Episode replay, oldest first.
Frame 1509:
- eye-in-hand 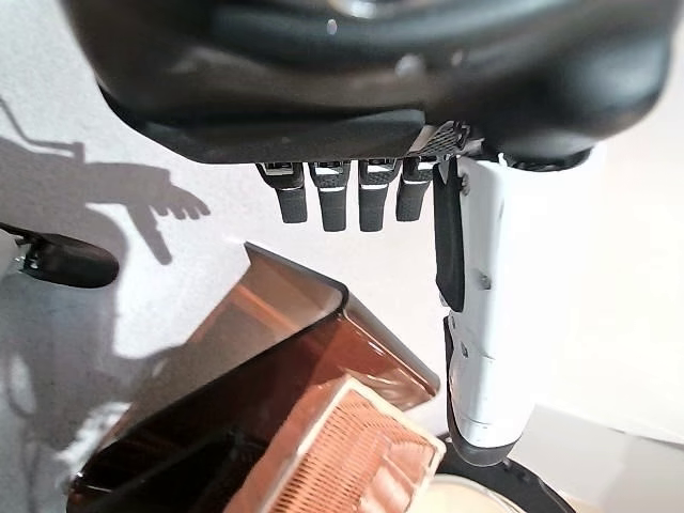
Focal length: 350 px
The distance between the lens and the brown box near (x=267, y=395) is 0.412m.
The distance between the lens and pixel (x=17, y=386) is 0.450m.
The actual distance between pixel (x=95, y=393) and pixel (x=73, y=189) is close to 0.296m.
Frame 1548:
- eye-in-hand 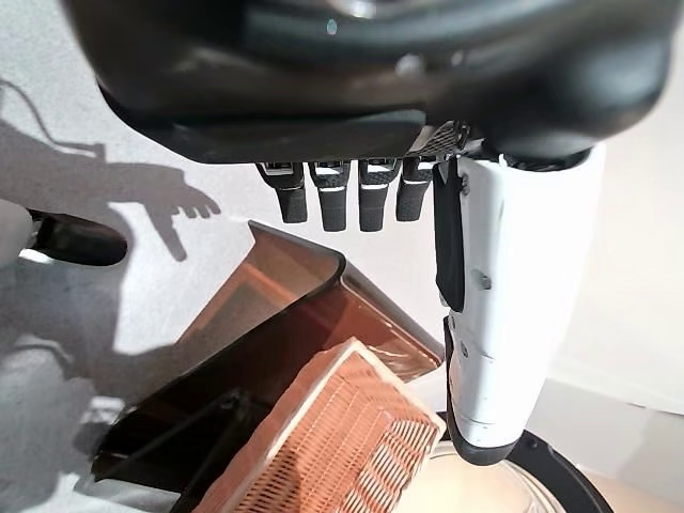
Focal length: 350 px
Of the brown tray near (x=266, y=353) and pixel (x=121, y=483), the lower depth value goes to the brown tray near (x=266, y=353).
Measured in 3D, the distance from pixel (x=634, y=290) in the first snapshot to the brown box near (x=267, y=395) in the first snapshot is 1.427m.
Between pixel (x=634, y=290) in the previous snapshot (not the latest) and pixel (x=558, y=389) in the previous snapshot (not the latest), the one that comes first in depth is pixel (x=634, y=290) in the previous snapshot (not the latest).
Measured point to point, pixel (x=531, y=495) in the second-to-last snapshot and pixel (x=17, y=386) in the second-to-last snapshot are 0.721m apart.
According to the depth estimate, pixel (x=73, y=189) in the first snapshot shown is 0.476m from the camera.
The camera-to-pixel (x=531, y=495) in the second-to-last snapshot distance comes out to 0.502m.
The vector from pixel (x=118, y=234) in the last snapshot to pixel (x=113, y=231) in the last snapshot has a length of 0.007m.
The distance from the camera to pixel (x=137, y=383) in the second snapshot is 0.554m.
